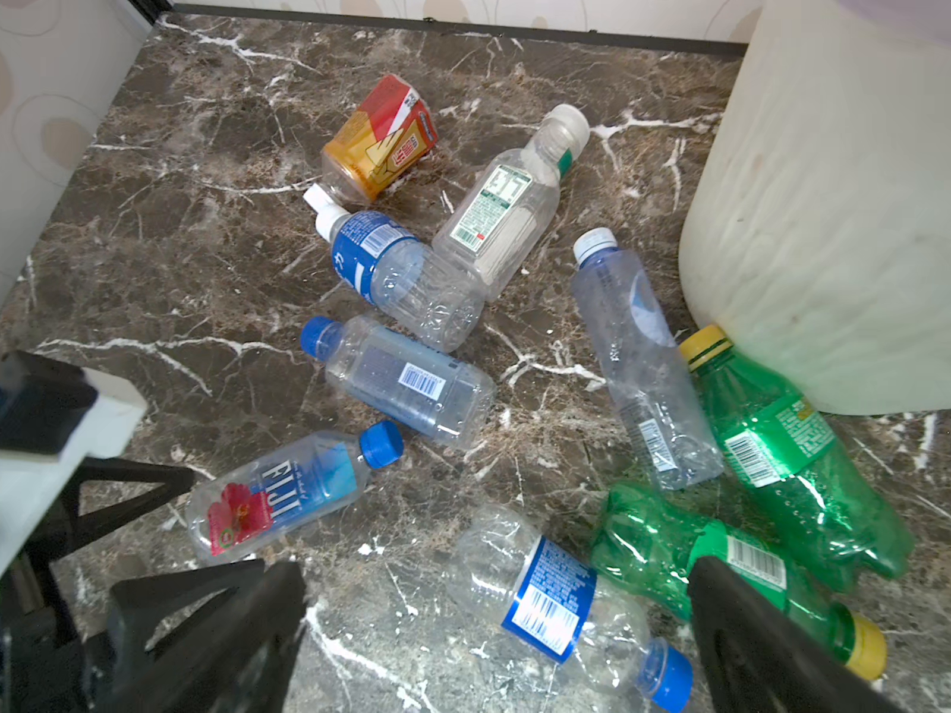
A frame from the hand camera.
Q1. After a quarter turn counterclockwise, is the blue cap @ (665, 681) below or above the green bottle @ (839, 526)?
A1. below

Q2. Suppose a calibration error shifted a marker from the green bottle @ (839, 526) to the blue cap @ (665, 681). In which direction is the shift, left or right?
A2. left

